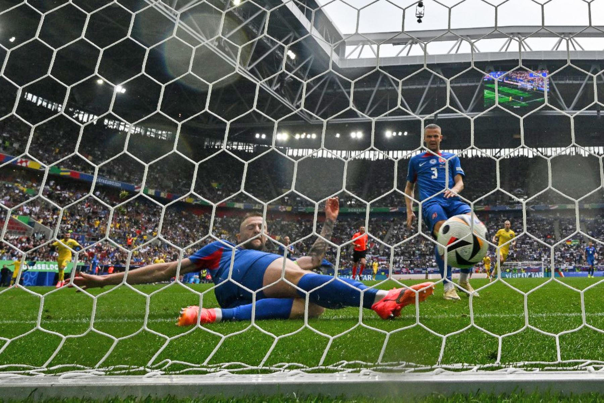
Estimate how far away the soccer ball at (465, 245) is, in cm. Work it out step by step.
Opposite edges: (461, 214), (461, 269)
Actual size: about 31.0 cm
Apparent size = 269 - 214 = 55 px
Focal length: about 410 px
Depth = focal length * actual size / apparent size = 410 * 31.0 / 55 = 231.1 cm
